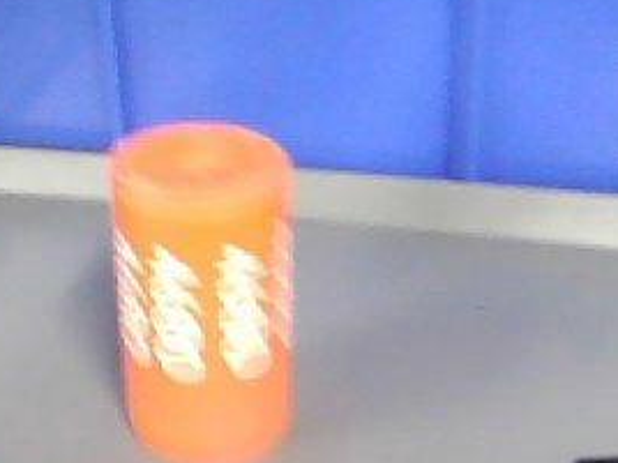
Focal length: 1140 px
how far is point x=261, y=49 from the orange capacitor @ x=206, y=295 in real life
Give it in millimetres. Leave out the unit.
=> 167
Next: the orange capacitor @ x=206, y=295 or point x=261, y=49, which is closer to the camera?
=> orange capacitor @ x=206, y=295
Which would the camera see as farther away: point x=178, y=157 or point x=526, y=137?
=> point x=526, y=137
Which is more close to camera, point x=503, y=160 or point x=395, y=360?
=> point x=395, y=360
Range to point x=363, y=401? Give it in millimetres. Leave out the unit.
=> 339
Give an estimate of the distance between point x=395, y=360 and point x=363, y=401. Give it in millimetres. Leave out the unit.
=> 23
the camera and point x=243, y=383 less than 680 mm apart? Yes or no?
=> Yes
